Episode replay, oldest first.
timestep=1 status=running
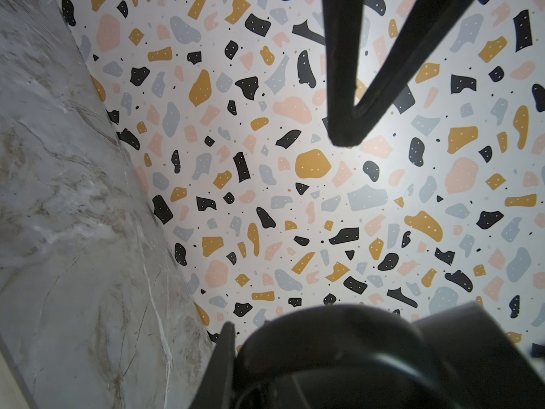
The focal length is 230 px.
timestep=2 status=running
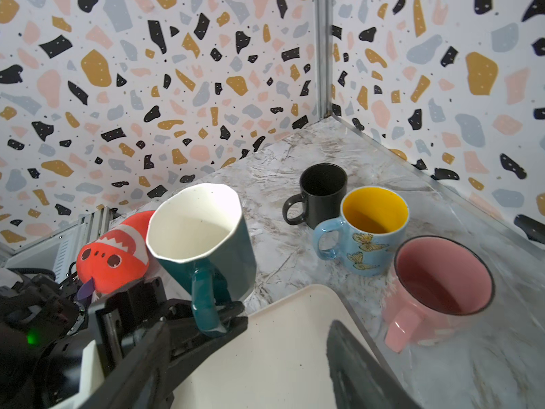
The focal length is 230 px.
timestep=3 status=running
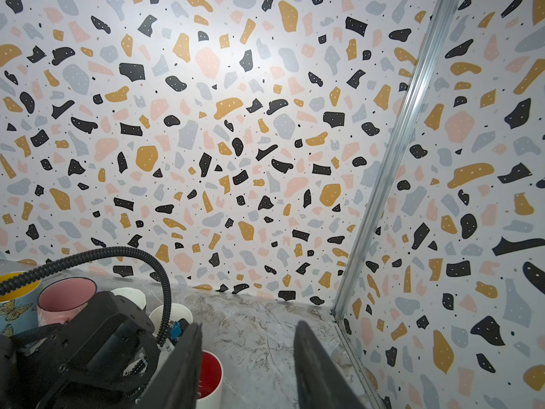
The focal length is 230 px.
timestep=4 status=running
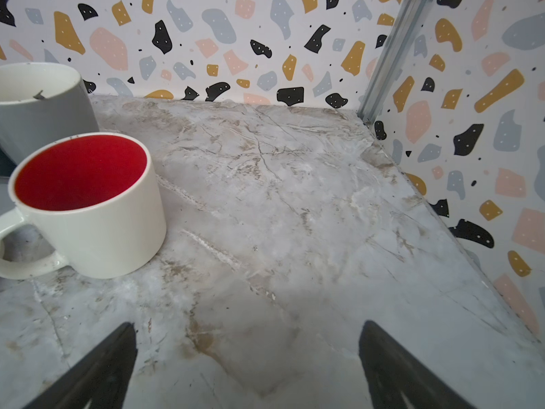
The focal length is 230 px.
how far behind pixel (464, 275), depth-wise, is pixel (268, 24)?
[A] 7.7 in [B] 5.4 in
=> [B]
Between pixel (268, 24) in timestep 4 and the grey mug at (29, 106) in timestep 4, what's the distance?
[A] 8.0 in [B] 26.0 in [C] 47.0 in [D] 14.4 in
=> [D]
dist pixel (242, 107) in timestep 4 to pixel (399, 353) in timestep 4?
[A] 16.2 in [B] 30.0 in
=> [A]
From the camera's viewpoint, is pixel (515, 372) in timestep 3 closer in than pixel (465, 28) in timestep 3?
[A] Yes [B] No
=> [A]
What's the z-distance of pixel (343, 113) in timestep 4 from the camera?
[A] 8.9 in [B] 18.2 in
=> [B]
